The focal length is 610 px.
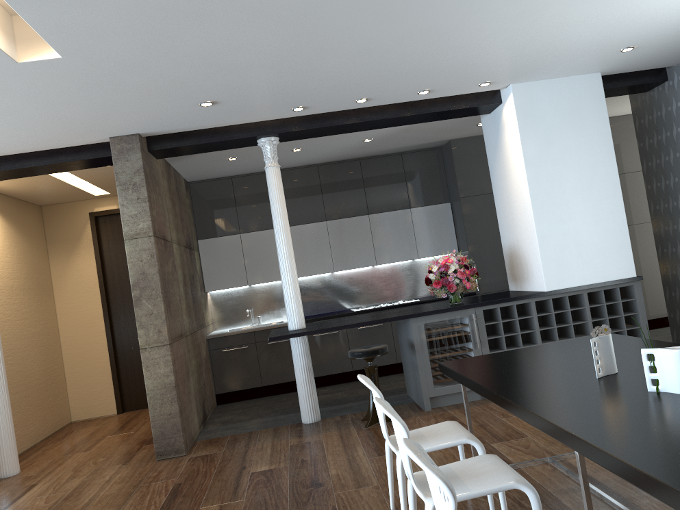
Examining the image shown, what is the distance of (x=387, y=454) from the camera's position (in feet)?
11.6

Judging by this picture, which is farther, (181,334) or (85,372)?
(85,372)

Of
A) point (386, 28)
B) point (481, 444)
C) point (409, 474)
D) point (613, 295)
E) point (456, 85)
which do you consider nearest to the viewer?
point (409, 474)

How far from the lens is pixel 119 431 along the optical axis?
7.13m

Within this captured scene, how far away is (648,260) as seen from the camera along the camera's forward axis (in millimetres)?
8347

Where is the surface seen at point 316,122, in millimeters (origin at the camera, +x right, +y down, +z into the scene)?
(-233, -1328, 6071)

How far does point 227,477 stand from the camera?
4680mm

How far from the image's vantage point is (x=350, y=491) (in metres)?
3.95

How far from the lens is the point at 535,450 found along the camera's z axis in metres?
4.17

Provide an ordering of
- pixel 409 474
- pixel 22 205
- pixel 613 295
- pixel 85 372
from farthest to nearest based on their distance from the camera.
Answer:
pixel 85 372 → pixel 22 205 → pixel 613 295 → pixel 409 474

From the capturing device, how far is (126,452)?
6017 millimetres

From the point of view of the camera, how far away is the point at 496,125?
648cm

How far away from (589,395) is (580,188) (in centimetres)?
385

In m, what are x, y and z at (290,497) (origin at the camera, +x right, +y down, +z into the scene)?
(-0.33, 1.61, 4.02)

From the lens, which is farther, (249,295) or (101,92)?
(249,295)

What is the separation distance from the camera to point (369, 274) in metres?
8.82

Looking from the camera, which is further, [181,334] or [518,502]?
[181,334]

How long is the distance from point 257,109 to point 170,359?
240 centimetres

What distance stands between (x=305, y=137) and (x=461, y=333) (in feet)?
8.44

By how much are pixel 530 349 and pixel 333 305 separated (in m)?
4.99

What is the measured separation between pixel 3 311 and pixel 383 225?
4.81 meters

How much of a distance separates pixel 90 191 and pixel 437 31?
5564 millimetres

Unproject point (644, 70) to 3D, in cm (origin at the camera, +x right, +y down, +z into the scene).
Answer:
(320, -194, 638)
